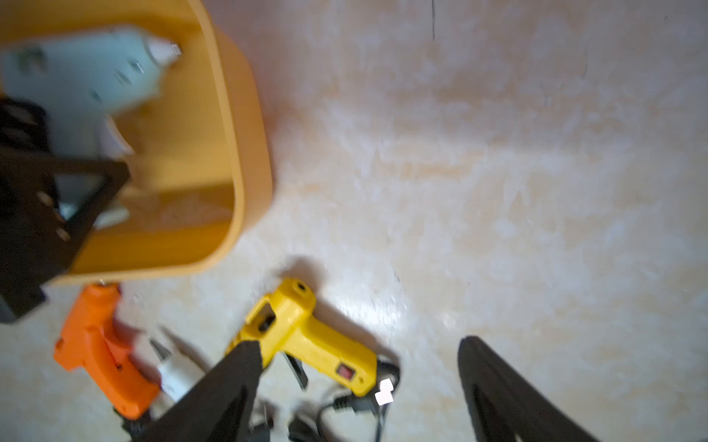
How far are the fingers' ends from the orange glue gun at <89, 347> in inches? 11.9
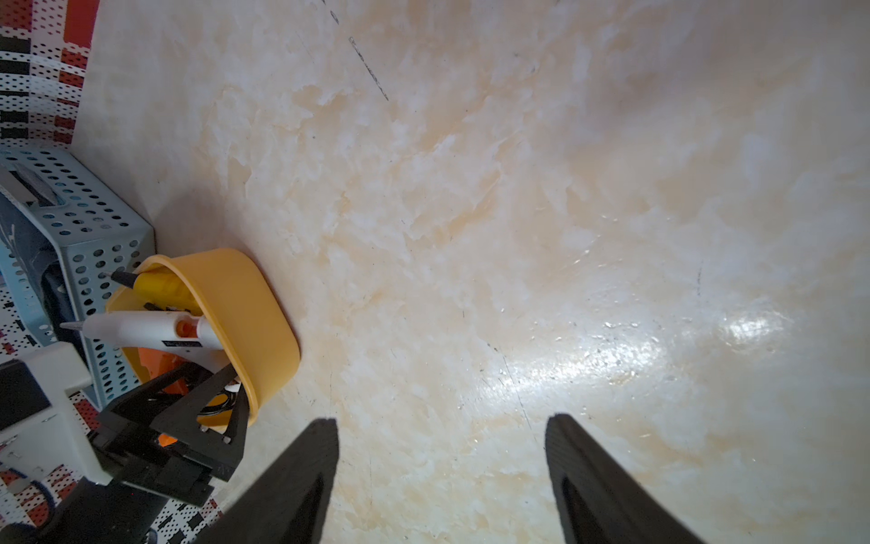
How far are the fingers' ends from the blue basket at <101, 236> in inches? 17.3
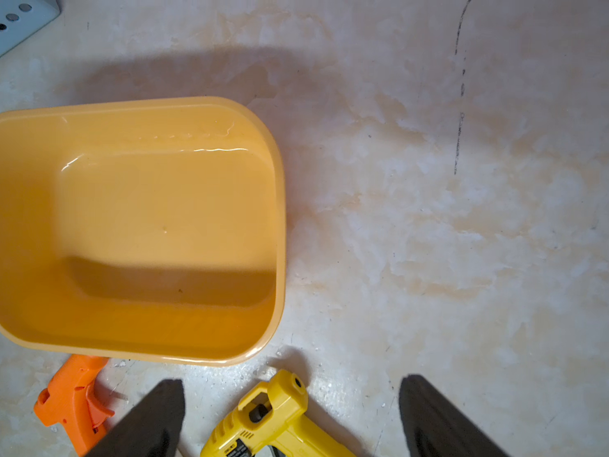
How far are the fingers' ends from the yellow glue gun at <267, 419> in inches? 6.4
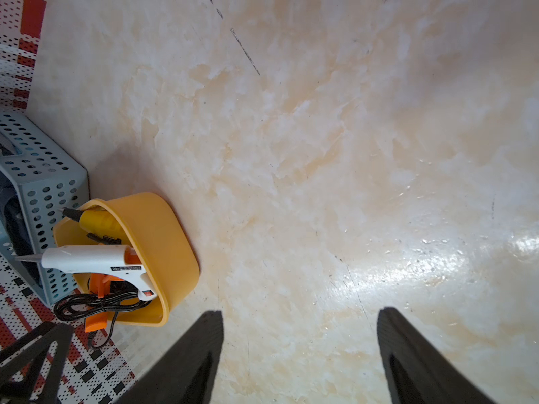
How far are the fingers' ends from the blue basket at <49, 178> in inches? 17.3
